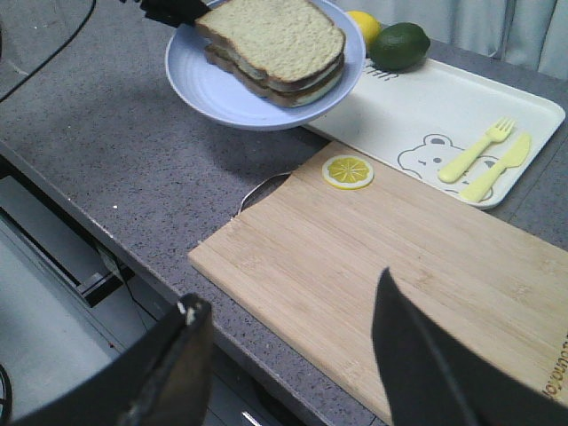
Going by the image alone, is the lemon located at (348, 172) on the right or the left of the round light-blue plate located at (209, 89)? Answer in JSON.

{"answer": "right"}

farther from the fingertips — the bread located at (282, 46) or the cutting board located at (303, 256)? Answer in JSON.

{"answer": "bread"}

On the screen, to get to the lemon, which vertical direction does the round light-blue plate located at (209, 89) need to take? Answer in JSON.

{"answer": "down"}

